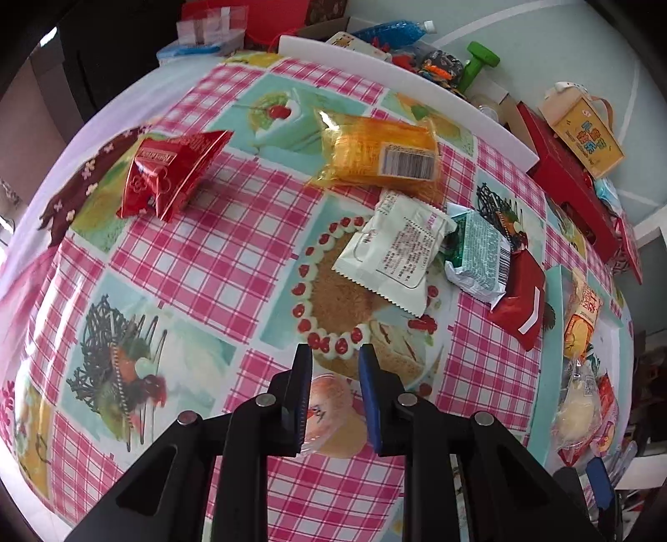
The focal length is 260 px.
<question>What is the distance between the camera and pixel (289, 471)?</question>
<answer>0.120 metres</answer>
<question>Guess how far pixel (355, 215) is from the lens.</question>
<answer>0.179 metres</answer>
<question>Is pixel (422, 352) nearer than 0.4 metres to the camera or not? Return a boolean.</question>
<answer>true</answer>
